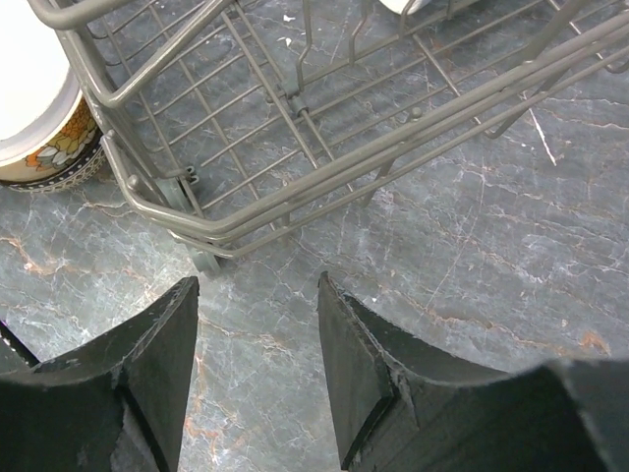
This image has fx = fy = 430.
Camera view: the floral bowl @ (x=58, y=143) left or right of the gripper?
left
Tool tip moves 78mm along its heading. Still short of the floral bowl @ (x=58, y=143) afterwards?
yes
